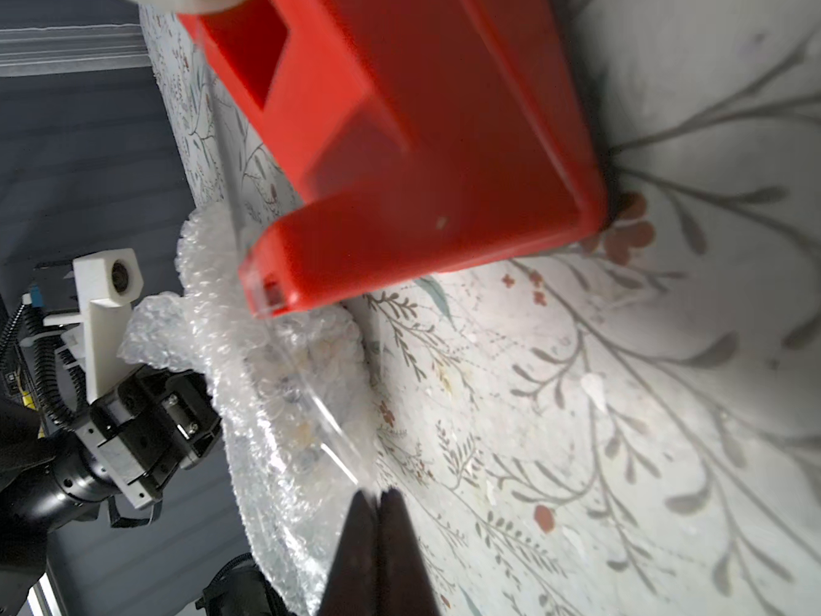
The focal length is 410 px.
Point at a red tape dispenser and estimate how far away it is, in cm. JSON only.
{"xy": [390, 68], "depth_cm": 6.4}
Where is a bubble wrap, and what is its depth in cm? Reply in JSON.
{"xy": [284, 370], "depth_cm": 17.5}
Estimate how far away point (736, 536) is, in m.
0.08
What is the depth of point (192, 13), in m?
0.09
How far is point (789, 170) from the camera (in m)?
0.06
